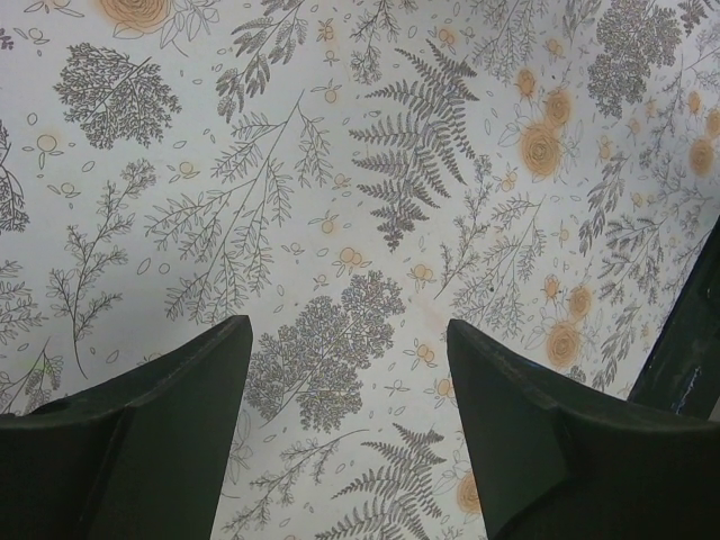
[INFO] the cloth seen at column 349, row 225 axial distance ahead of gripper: 14 cm
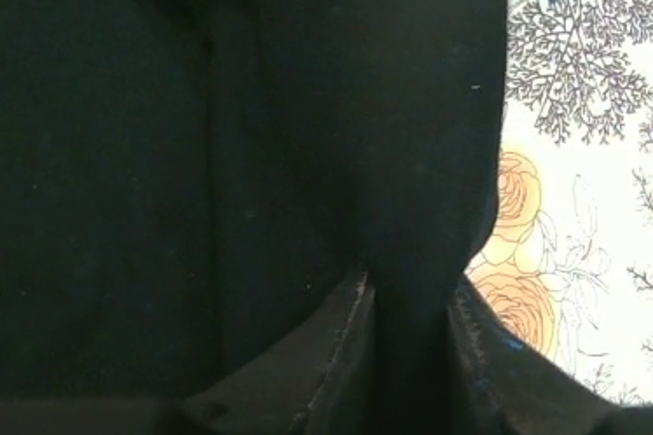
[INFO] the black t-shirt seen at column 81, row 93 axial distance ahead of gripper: 4 cm
